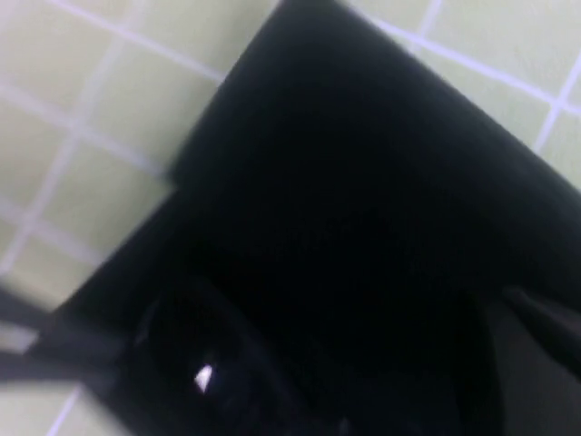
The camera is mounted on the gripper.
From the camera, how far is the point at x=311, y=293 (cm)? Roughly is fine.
18cm
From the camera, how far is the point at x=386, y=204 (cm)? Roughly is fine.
18cm
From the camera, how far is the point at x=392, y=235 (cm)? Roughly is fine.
18cm
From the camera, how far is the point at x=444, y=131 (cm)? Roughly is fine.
19cm
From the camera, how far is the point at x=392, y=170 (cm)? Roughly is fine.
19cm
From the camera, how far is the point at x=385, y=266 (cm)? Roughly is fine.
18cm
